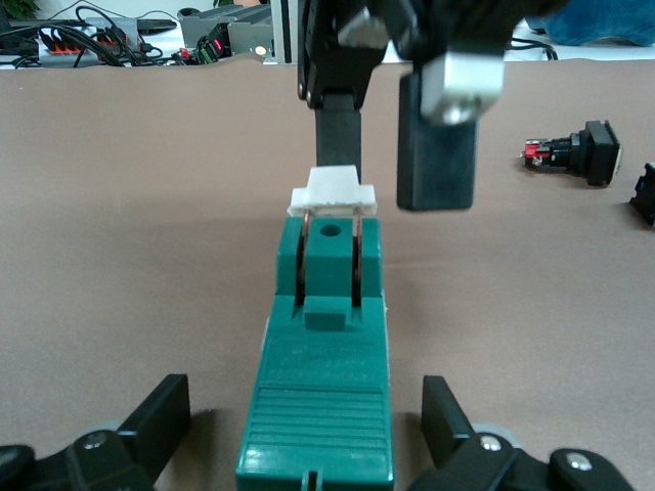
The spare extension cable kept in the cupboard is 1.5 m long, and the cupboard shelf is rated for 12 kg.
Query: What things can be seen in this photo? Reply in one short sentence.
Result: There is a green device with a white top piece, black mechanical arms, small black parts on the right, and tangled cables at the back, around a tan surface.
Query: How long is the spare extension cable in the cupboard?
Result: 1.5 m
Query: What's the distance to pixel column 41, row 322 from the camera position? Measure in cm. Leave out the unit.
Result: 19.1
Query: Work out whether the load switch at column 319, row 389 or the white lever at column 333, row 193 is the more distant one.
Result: white lever
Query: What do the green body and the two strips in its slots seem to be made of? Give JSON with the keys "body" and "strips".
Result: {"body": "plastic", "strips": "copper-coloured metal"}
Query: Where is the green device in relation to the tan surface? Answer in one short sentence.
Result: The green device is on the tan surface.
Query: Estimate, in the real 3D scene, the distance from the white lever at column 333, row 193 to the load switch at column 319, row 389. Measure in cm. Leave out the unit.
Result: 9.2
